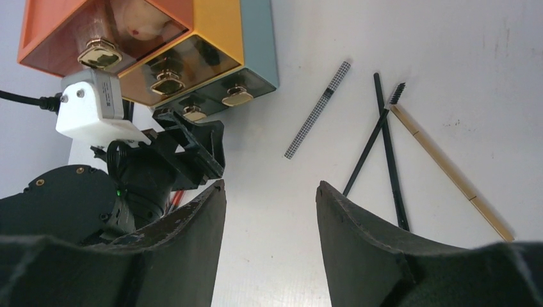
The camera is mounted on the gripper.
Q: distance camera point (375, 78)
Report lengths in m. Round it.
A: About 0.30 meters
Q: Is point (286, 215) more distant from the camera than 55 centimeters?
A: No
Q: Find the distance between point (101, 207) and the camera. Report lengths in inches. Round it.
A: About 7 inches
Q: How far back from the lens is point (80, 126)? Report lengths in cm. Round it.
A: About 22 centimeters
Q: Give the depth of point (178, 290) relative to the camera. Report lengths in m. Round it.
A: About 0.08 meters
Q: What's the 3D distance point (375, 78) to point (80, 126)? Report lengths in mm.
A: About 282 millimeters
